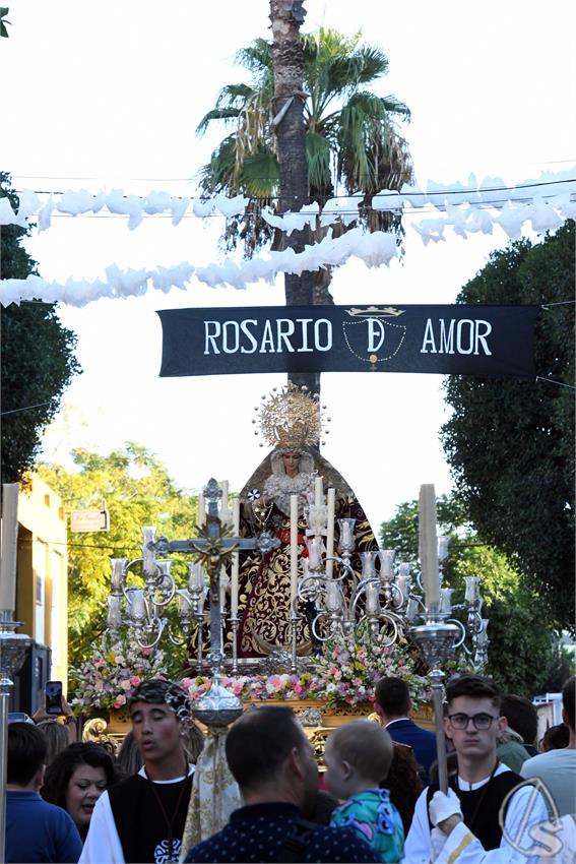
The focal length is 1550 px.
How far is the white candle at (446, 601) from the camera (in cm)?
1028.9
